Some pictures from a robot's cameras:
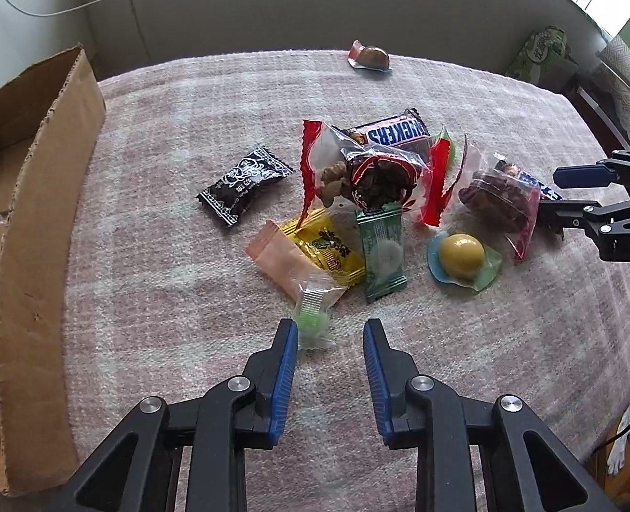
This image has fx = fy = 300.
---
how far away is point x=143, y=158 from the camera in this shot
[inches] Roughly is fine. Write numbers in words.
six inches
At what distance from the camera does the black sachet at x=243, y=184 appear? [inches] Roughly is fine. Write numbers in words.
six inches
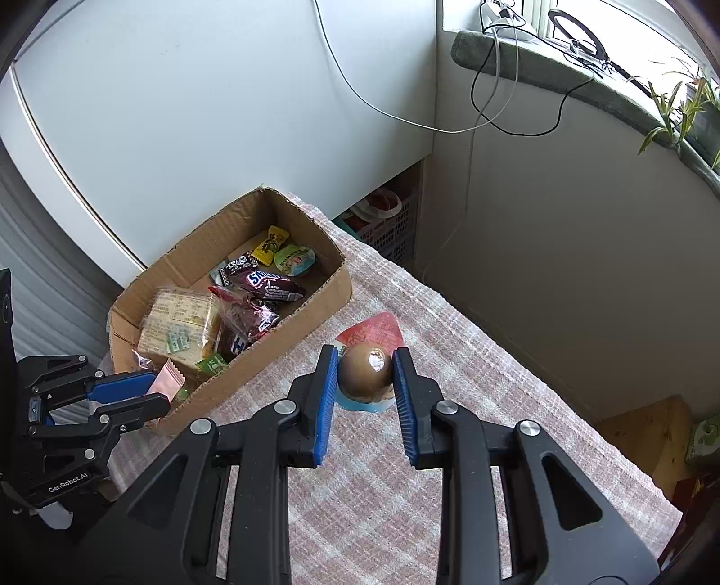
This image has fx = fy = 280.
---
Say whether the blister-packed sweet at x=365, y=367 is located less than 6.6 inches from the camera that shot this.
yes
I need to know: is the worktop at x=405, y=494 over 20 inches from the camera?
no
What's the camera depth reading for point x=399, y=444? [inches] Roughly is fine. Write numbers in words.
eight inches
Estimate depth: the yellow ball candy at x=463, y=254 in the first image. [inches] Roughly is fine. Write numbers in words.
six inches
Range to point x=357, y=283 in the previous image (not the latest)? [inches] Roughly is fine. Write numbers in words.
six inches
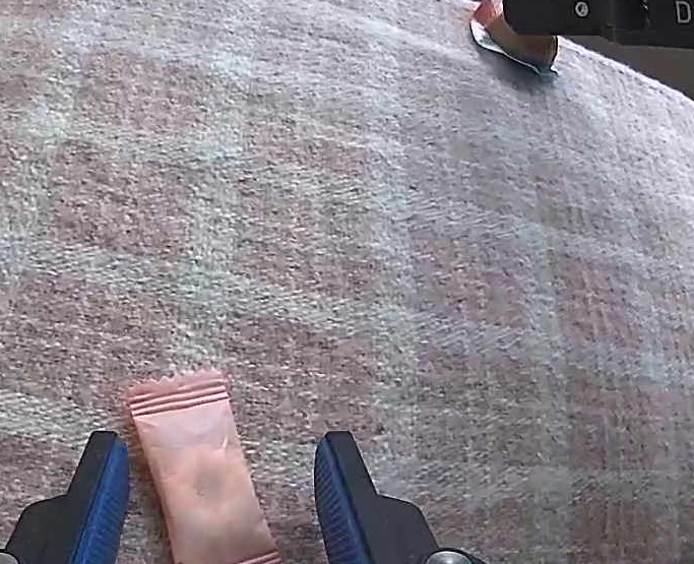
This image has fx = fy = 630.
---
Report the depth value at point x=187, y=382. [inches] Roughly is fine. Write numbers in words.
five inches
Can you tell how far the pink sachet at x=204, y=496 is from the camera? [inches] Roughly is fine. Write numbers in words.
five inches
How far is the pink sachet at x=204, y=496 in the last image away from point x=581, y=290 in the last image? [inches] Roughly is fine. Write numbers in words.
five inches
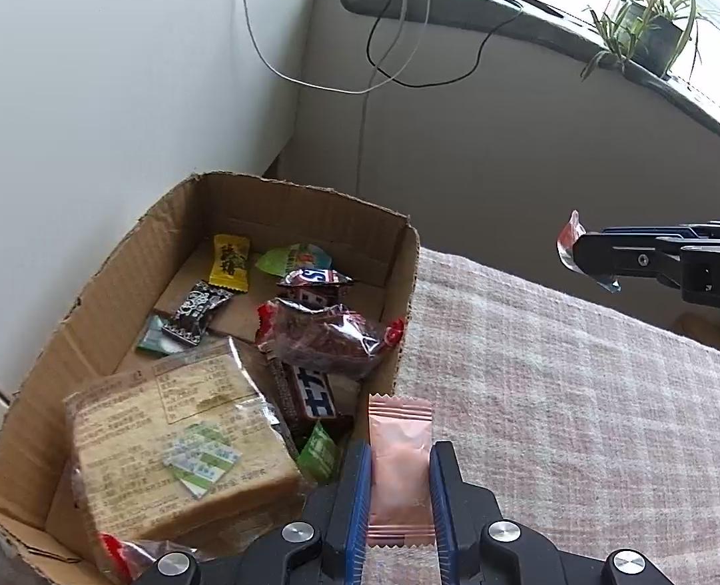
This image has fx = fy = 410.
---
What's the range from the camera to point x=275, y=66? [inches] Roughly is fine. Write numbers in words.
nineteen inches
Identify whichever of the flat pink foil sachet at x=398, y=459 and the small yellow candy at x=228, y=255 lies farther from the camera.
the small yellow candy
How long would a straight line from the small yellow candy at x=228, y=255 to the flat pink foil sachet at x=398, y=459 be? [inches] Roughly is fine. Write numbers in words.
eight inches
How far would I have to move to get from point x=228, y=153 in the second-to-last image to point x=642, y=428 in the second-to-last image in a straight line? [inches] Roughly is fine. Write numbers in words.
six inches
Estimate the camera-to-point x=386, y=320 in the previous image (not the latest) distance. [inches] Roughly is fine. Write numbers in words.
six inches
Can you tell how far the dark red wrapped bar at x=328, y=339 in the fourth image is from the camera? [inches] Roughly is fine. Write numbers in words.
eight inches
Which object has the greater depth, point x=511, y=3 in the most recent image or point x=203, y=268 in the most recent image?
point x=511, y=3 in the most recent image
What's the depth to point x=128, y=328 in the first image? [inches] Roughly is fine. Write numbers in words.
five inches
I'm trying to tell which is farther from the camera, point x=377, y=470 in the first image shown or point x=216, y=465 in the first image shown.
point x=377, y=470 in the first image shown
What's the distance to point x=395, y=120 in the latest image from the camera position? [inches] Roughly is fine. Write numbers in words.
twenty-five inches
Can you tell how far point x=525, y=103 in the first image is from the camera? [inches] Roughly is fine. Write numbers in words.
ten inches
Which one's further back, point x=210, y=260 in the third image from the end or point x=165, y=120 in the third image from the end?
point x=210, y=260 in the third image from the end
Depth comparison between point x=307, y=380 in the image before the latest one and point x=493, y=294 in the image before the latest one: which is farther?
point x=493, y=294 in the image before the latest one
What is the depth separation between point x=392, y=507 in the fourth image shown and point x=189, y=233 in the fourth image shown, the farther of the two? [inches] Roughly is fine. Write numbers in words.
seven inches
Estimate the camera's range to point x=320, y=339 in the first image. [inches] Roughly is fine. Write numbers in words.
five inches
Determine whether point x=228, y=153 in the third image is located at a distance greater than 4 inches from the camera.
yes
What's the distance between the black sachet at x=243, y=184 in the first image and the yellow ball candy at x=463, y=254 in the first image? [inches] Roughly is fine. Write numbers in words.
five inches
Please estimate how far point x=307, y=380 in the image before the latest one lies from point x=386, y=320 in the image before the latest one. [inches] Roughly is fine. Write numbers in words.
one inch
